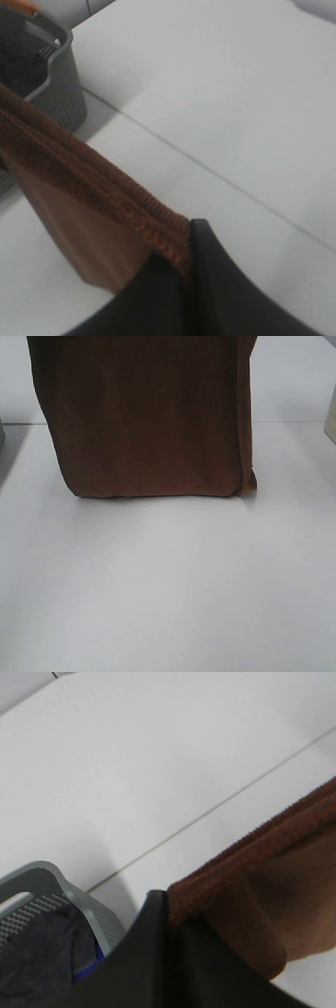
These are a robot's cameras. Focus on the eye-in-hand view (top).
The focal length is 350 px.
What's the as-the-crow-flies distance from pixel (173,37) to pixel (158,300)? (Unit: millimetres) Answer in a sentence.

The Euclidean distance from pixel (173,37) to pixel (158,300) measures 909 millimetres.

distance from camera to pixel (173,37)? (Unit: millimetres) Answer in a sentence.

The z-distance from the camera to pixel (173,37) is 904 millimetres.

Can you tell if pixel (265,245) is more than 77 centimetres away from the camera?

no

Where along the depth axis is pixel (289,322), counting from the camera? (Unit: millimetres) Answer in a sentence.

The depth of pixel (289,322) is 64 millimetres.

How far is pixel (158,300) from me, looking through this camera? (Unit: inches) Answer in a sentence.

The z-distance from the camera to pixel (158,300) is 2.9 inches.

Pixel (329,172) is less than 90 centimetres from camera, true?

yes

